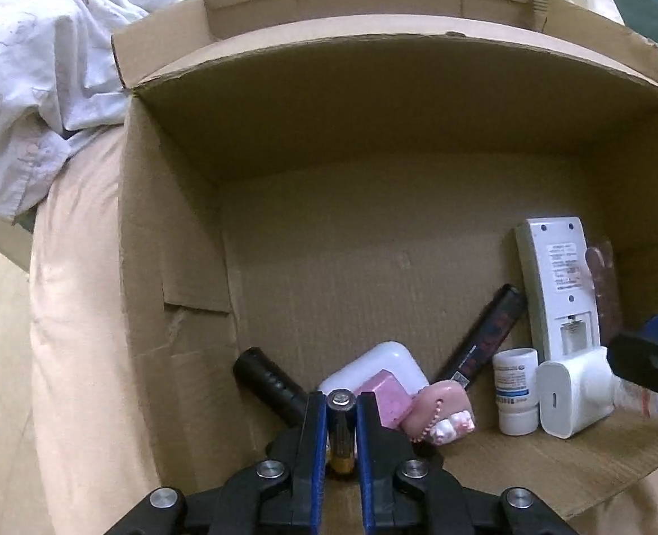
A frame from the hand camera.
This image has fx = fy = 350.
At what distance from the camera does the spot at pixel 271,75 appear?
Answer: 11.7 cm
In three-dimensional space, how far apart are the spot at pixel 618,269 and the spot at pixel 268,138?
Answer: 25.0 cm
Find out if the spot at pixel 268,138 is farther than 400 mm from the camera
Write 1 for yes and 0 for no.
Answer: 0
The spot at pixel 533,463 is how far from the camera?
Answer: 12.2 cm
